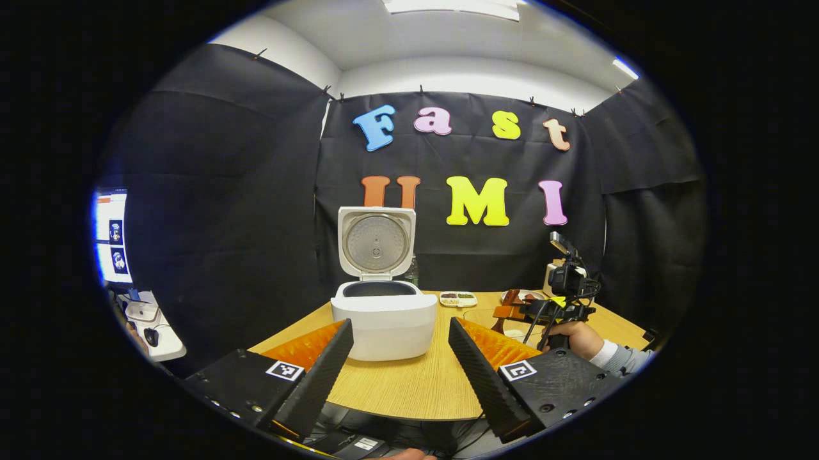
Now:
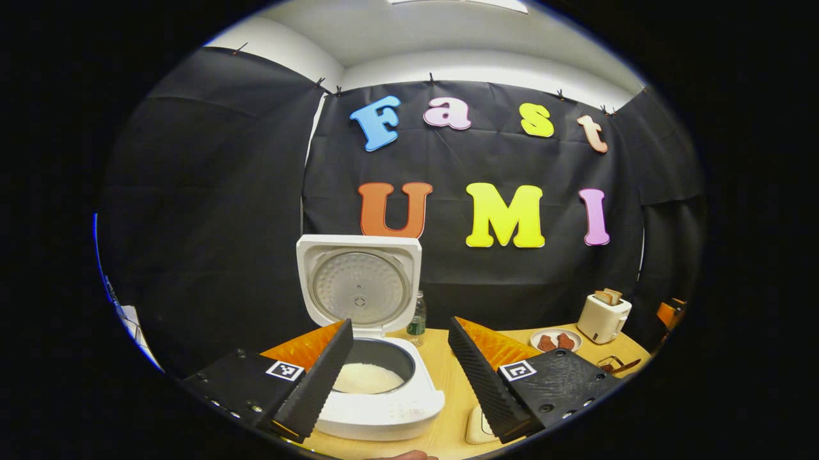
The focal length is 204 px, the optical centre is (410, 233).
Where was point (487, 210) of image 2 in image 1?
[462, 197]
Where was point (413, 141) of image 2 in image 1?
[405, 144]
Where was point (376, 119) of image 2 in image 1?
[375, 125]
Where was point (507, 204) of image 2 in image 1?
[478, 193]
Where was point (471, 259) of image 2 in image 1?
[450, 234]
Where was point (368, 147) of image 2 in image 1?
[369, 147]
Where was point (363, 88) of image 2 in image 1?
[363, 96]
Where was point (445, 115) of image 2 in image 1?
[431, 122]
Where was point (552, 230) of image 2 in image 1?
[515, 212]
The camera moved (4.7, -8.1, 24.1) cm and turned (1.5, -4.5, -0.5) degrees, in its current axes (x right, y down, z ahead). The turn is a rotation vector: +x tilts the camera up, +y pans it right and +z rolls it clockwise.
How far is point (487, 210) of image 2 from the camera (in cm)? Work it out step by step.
Match in image 1: (462, 197)
Lens distortion: small
Without the rotation = (462, 197) rotated by (-1.5, 4.5, 0.5) degrees = (479, 202)
Parallax in x = 479 − 487 = -8 px, too small to triangulate
Depth by eye ≈ 79.0 cm
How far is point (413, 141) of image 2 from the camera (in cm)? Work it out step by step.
Match in image 1: (405, 144)
Lens distortion: too large to triangulate
Depth by eye ≈ 84.8 cm
